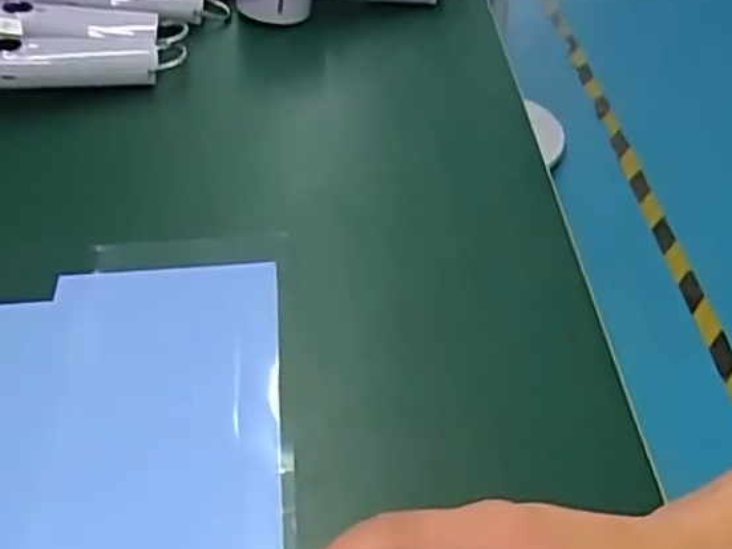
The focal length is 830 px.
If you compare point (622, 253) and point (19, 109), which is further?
point (622, 253)

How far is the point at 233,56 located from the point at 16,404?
0.32 m

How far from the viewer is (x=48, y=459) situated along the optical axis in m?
0.45

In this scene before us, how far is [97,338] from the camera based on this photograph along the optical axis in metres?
0.46

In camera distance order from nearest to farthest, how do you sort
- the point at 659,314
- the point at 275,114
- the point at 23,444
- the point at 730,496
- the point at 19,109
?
the point at 730,496 < the point at 23,444 < the point at 19,109 < the point at 275,114 < the point at 659,314

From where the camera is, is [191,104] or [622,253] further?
[622,253]

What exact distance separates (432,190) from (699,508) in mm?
444

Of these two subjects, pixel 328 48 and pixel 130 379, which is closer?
pixel 130 379

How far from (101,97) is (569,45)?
168.6cm

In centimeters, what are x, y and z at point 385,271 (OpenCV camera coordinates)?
(1.8, -0.3, 72.4)

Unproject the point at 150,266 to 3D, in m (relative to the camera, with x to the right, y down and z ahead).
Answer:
(-0.121, -0.005, 0.473)

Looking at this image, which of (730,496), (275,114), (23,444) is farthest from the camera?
(275,114)

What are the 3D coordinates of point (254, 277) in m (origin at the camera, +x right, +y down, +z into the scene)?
(-0.063, 0.001, 0.474)

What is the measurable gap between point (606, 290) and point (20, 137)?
1.64 m

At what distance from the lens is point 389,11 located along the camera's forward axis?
0.71 meters

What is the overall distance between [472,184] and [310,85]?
0.569 feet

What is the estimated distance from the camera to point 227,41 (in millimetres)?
652

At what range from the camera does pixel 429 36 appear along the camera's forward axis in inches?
27.39

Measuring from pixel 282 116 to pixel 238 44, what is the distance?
6.9 cm

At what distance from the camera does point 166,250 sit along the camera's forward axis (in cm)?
48.0

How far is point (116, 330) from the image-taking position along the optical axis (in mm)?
456

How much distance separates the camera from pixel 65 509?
1.466 feet

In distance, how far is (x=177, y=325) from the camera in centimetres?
45.9
